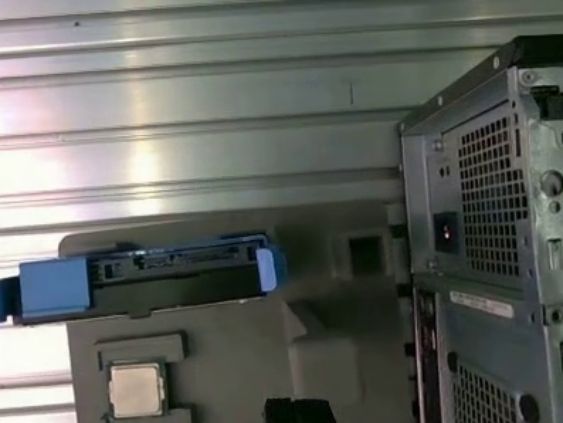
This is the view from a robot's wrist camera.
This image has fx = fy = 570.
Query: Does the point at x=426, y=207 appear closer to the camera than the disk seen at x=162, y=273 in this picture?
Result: no
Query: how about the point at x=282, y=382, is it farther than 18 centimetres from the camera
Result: yes
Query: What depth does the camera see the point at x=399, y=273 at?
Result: That's 38 centimetres.
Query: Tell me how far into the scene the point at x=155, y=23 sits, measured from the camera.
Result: 38 centimetres or so.
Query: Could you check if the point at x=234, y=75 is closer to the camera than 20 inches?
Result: yes
